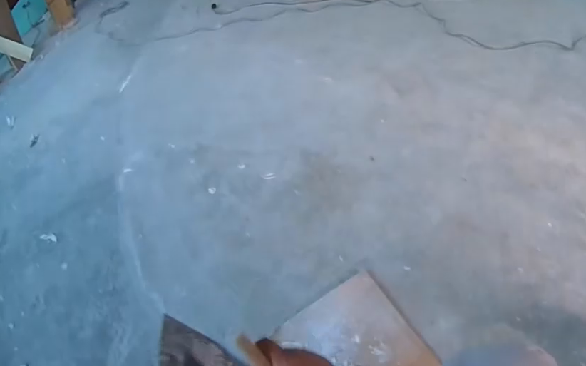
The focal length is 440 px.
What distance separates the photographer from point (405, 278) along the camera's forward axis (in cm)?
100.6

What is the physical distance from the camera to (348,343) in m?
0.921

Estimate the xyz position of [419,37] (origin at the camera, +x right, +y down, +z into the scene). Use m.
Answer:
(0.471, -0.600, 1.664)

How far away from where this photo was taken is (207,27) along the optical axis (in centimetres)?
220.8

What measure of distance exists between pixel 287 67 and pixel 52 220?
43.44 inches

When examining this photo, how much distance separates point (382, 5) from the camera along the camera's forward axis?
189.8cm

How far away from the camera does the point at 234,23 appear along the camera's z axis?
7.096 feet

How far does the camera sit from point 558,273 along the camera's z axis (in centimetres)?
88.5

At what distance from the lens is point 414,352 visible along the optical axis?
873 millimetres

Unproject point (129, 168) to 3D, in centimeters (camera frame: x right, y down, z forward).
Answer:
(-62.3, -7.4, 156.7)

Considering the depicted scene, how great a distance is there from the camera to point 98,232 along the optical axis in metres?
1.404

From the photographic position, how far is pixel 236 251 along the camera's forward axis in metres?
1.195

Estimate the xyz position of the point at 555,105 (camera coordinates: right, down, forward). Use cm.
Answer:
(82.8, -28.3, 122.9)
